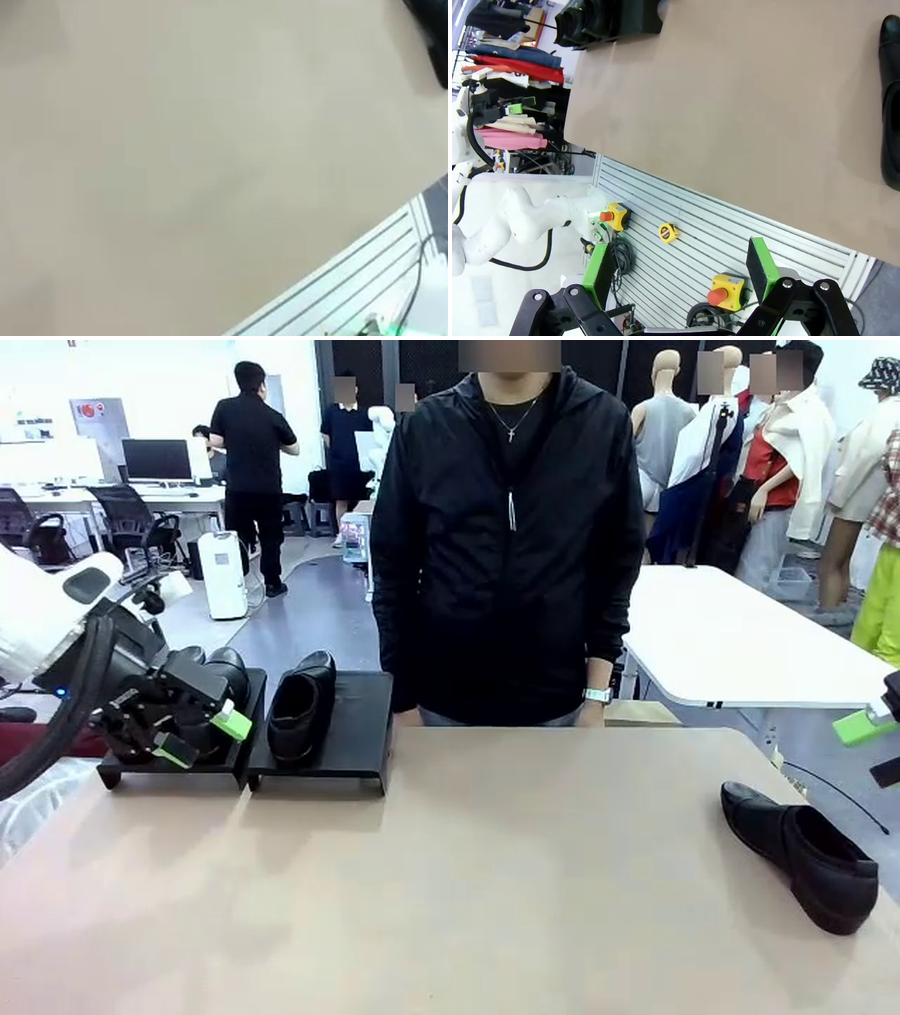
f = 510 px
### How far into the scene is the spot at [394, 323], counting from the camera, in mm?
821

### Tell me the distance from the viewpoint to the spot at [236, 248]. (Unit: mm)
489

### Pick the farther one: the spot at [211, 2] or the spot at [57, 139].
spot at [211, 2]

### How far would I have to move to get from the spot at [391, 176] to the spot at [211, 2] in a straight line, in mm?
324

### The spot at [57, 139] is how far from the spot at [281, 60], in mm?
272

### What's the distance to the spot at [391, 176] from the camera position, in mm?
655

